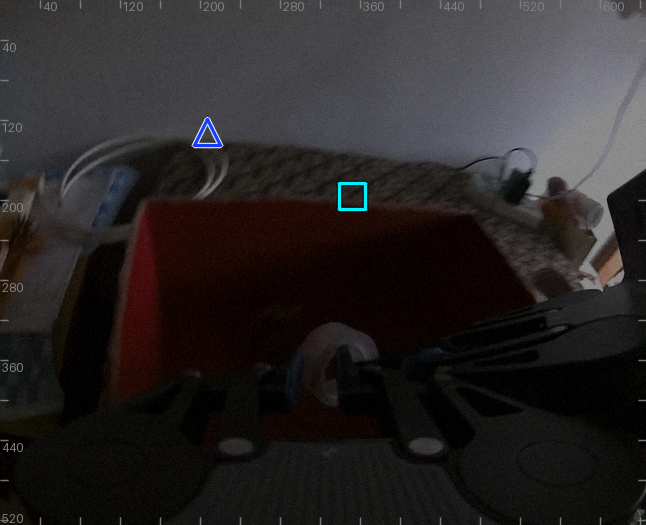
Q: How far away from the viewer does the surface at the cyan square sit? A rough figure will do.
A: ~49 cm
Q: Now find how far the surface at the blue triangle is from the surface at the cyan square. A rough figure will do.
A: ~27 cm
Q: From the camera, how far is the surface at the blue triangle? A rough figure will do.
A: ~50 cm
